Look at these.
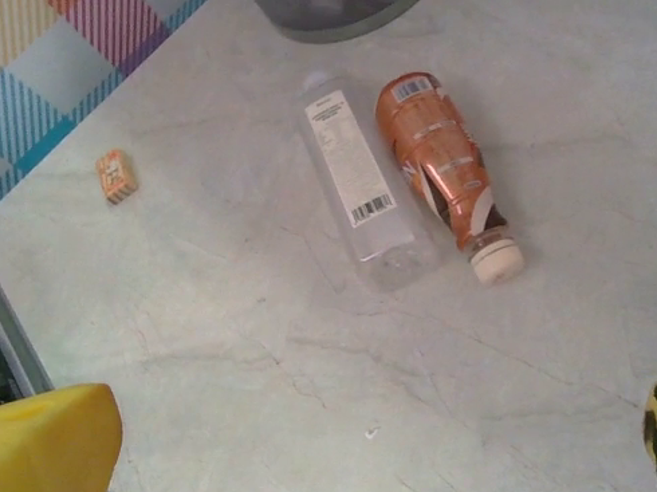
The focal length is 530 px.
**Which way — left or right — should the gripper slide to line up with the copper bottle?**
right

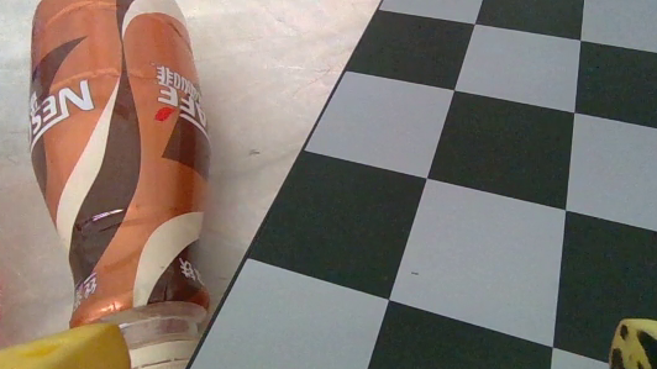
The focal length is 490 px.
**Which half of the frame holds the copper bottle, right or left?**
left

